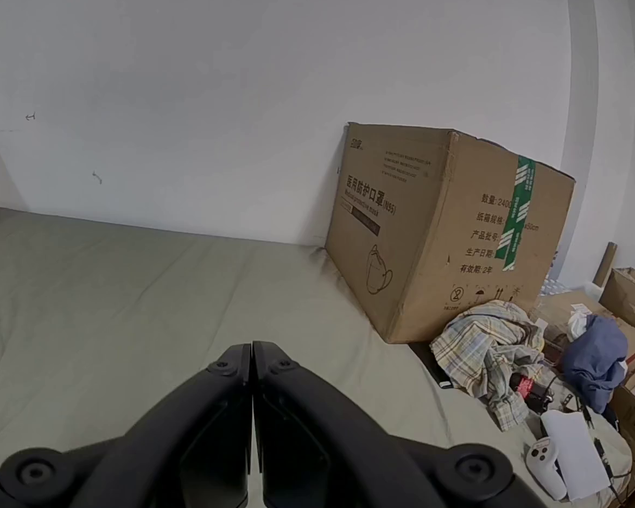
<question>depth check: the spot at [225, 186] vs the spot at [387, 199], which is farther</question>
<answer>Seen from the camera, of the spot at [225, 186] and the spot at [387, 199] the further one is the spot at [225, 186].</answer>
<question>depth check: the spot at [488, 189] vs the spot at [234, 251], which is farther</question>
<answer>Seen from the camera, of the spot at [488, 189] and the spot at [234, 251] the further one is the spot at [234, 251].</answer>
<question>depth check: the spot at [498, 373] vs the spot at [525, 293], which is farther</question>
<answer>Seen from the camera, of the spot at [498, 373] and the spot at [525, 293] the further one is the spot at [525, 293].</answer>
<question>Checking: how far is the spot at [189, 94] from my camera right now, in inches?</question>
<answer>From the look of it, the spot at [189, 94] is 35.6 inches from the camera.</answer>
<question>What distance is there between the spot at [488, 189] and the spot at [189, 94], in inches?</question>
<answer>A string stretched from the spot at [488, 189] to the spot at [189, 94] would measure 37.9 inches.</answer>
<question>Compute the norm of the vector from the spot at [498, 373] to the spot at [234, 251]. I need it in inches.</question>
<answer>The distance from the spot at [498, 373] to the spot at [234, 251] is 33.4 inches.</answer>
